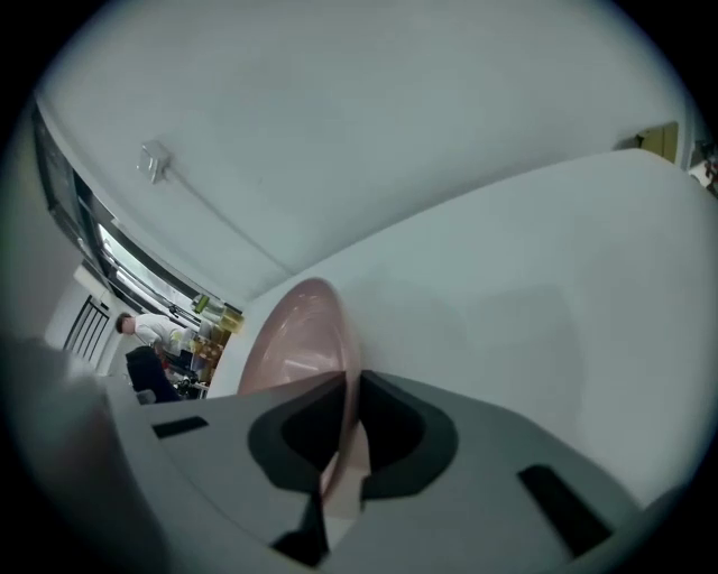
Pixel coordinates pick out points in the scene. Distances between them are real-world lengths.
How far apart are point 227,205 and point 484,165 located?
578mm

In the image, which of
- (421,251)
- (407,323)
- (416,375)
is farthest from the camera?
(421,251)

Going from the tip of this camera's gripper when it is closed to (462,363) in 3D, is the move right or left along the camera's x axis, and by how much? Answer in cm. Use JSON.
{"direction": "right", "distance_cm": 8.7}

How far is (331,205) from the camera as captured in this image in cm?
34.0

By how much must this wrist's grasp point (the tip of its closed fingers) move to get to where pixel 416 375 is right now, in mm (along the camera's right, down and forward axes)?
(55, 22, 25)

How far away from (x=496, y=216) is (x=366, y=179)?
0.784ft

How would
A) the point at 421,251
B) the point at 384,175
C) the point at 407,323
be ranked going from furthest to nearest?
the point at 384,175 → the point at 421,251 → the point at 407,323

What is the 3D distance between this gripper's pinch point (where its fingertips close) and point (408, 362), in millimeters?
62

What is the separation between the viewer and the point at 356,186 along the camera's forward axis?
1.007ft

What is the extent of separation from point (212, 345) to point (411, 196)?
2.717 ft

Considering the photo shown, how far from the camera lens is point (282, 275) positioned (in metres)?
0.515

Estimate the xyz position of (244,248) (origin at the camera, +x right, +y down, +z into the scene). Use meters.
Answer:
(-0.340, -0.115, 0.433)

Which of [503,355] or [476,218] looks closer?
[503,355]

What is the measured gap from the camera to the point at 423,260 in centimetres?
19.2

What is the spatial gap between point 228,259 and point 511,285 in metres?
0.664

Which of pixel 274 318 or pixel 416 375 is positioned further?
pixel 274 318

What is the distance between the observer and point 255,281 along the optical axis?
54.4 centimetres

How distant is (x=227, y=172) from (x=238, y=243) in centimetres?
20.6

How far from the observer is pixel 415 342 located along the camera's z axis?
147 millimetres

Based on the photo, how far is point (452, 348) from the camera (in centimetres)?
12.4

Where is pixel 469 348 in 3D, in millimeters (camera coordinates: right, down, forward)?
(86, 48, 116)

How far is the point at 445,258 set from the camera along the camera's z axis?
173mm

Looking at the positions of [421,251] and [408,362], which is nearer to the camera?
[408,362]

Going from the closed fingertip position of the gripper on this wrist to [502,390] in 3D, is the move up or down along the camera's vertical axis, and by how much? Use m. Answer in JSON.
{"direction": "down", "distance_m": 0.020}

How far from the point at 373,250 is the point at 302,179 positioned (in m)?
0.211

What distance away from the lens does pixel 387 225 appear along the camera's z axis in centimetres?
36.7

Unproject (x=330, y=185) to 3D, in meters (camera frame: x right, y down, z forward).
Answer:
(-0.060, -0.205, 0.307)
